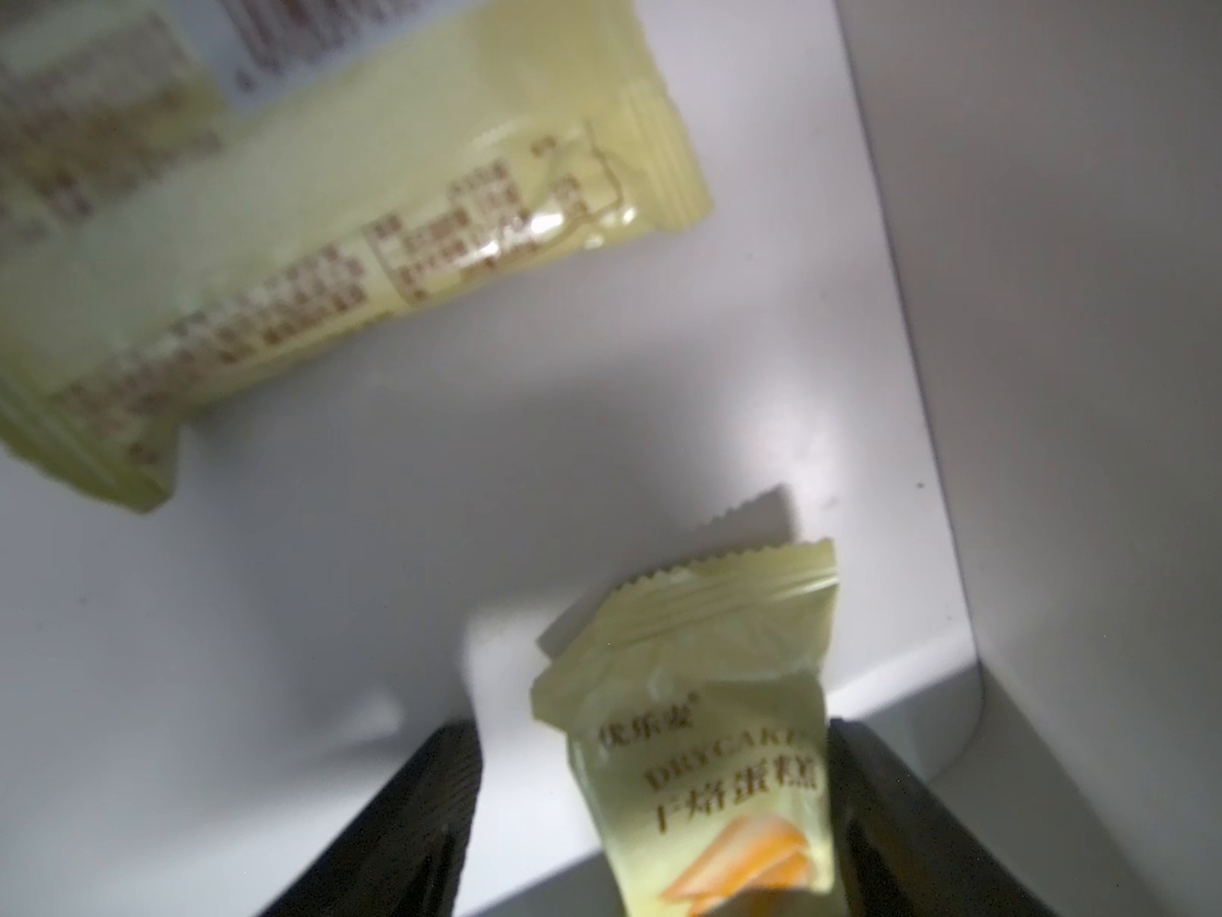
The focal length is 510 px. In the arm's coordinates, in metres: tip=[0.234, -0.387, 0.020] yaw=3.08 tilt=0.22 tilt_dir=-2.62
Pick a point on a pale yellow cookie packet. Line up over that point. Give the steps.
Pale yellow cookie packet: at (715, 737)
Going straight down, the gripper lands at: (644, 748)
Error right in the picture: about 0.007 m
Error up in the picture: about 0.018 m
Picture right, in the arm's axes = (cos(yaw), sin(yaw)) = (cos(3.08), sin(3.08)) = (-0.998, 0.062)
Picture up, in the arm's axes = (-sin(yaw), cos(yaw)) = (-0.062, -0.998)
Move = error right * picture right + error up * picture up = 0.007 * (-0.998, 0.062) + 0.018 * (-0.062, -0.998) = (-0.008, -0.018) m
Goal = tip + move = (0.234, -0.387) + (-0.008, -0.018) = (0.226, -0.405) m
Distance to move = sqrt((-0.008)^2 + (-0.018)^2) = 0.01970 m
Lined up already (within 0.02 m)? 0.01970 < 0.02, so yes
